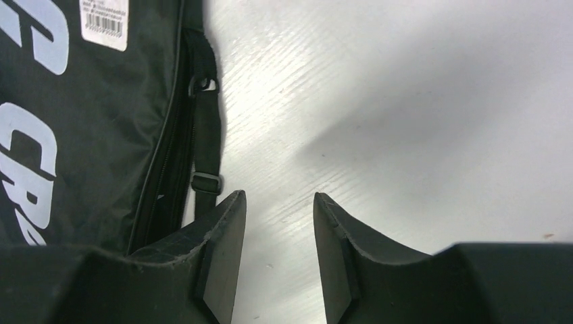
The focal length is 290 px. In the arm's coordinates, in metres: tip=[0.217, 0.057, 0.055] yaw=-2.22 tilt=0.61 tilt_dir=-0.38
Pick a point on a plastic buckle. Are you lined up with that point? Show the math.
Plastic buckle: at (197, 175)
Where the gripper would land, going straight down: (294, 164)
Gap right in the picture ≈ -0.072 m
Gap up in the picture ≈ -0.012 m
Picture right, in the arm's axes = (cos(yaw), sin(yaw)) = (cos(-2.22), sin(-2.22)) = (-0.605, -0.797)
Picture up, in the arm's axes = (-sin(yaw), cos(yaw)) = (0.797, -0.605)
Move = gap right × picture right + gap up × picture up = -0.072 × (-0.605, -0.797) + (-0.012) × (0.797, -0.605) = (0.034, 0.065) m
Target = tip + move = (0.217, 0.057) + (0.034, 0.065) = (0.251, 0.122) m
Distance to move = √(0.034² + 0.065²) = 0.073 m
Lined up (within 0.02 m)? 0.073 ≥ 0.02, so no
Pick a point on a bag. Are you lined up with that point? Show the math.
Bag: at (110, 121)
Where the gripper would land, going straight down: (294, 164)
Gap right in the picture ≈ -0.119 m
Gap up in the picture ≈ 0.031 m
Picture right, in the arm's axes = (cos(yaw), sin(yaw)) = (cos(-2.22), sin(-2.22)) = (-0.605, -0.797)
Picture up, in the arm's axes = (-sin(yaw), cos(yaw)) = (0.797, -0.605)
Move = gap right × picture right + gap up × picture up = -0.119 × (-0.605, -0.797) + 0.031 × (0.797, -0.605) = (0.097, 0.076) m
Target = tip + move = (0.217, 0.057) + (0.097, 0.076) = (0.314, 0.133) m
Distance to move = √(0.097² + 0.076²) = 0.123 m
Lined up (within 0.02 m)? 0.123 ≥ 0.02, so no
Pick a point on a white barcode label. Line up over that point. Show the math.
White barcode label: at (104, 13)
Where the gripper would land, going straight down: (294, 164)
Gap right in the picture ≈ -0.111 m
Gap up in the picture ≈ 0.094 m
Picture right, in the arm's axes = (cos(yaw), sin(yaw)) = (cos(-2.22), sin(-2.22)) = (-0.605, -0.797)
Picture up, in the arm's axes = (-sin(yaw), cos(yaw)) = (0.797, -0.605)
Move = gap right × picture right + gap up × picture up = -0.111 × (-0.605, -0.797) + 0.094 × (0.797, -0.605) = (0.142, 0.032) m
Target = tip + move = (0.217, 0.057) + (0.142, 0.032) = (0.359, 0.089) m
Distance to move = √(0.142² + 0.032²) = 0.146 m
Lined up to begin with (within 0.02 m)? 0.146 ≥ 0.02, so no
